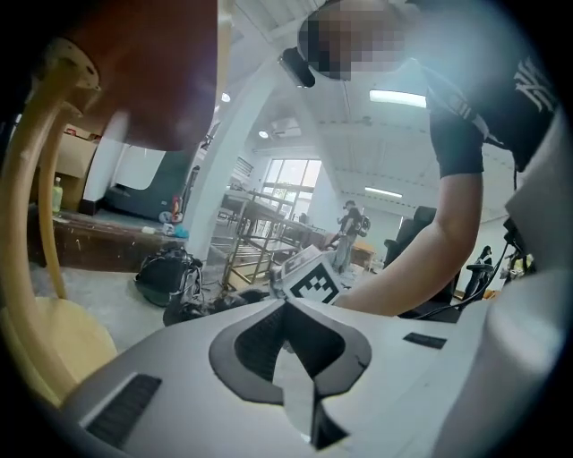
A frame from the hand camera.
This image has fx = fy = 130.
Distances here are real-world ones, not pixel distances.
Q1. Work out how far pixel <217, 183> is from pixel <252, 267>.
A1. 31.9 inches

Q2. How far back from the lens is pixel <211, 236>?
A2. 44.8 inches

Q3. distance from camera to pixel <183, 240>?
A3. 35.9 inches

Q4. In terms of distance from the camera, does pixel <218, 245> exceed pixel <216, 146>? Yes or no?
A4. yes

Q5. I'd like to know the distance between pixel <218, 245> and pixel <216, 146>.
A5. 37.7 inches

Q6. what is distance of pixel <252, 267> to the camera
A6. 47.3 inches

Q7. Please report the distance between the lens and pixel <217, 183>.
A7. 41.2 inches

